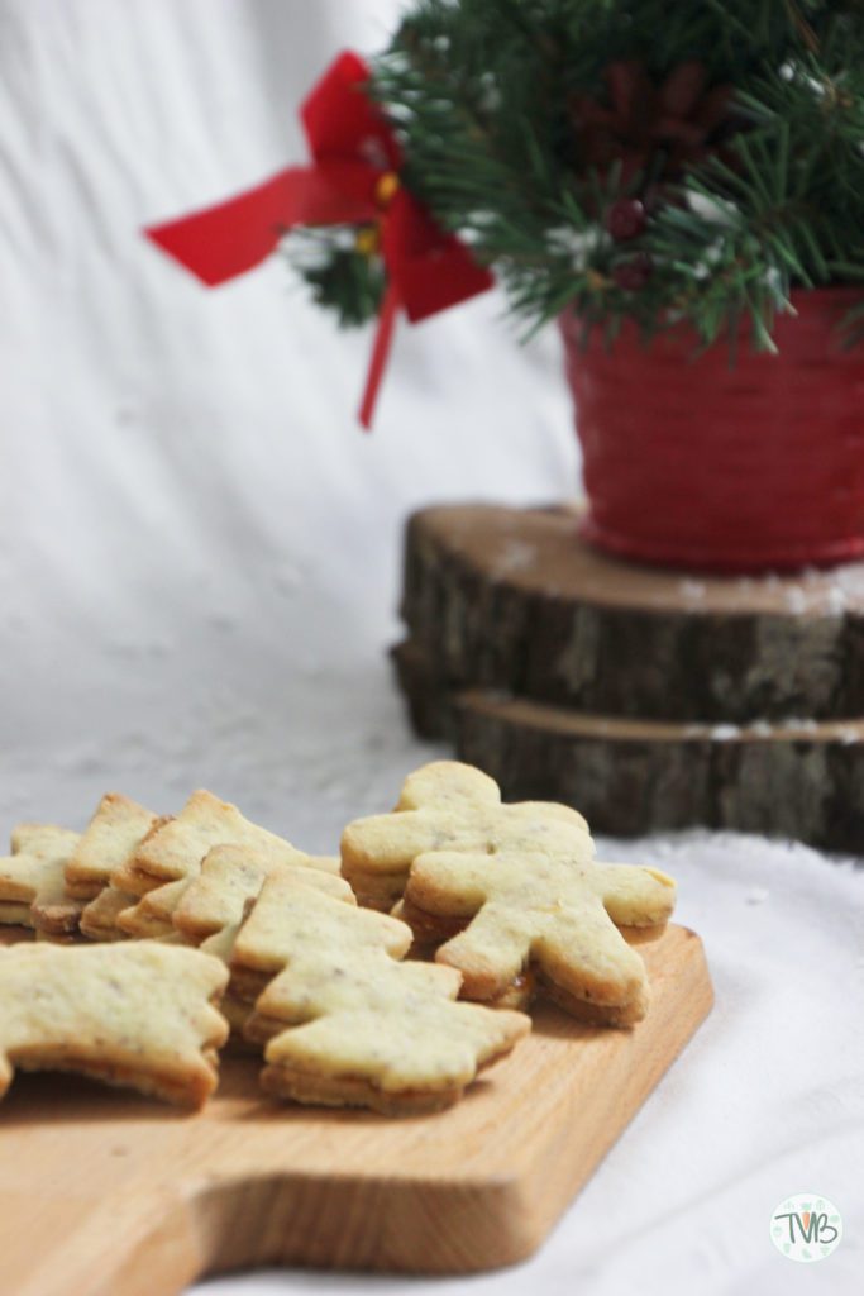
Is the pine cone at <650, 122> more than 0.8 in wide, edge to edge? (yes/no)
Yes.

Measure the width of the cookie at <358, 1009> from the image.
2.0 in.

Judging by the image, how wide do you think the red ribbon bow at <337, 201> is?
3.8 in.

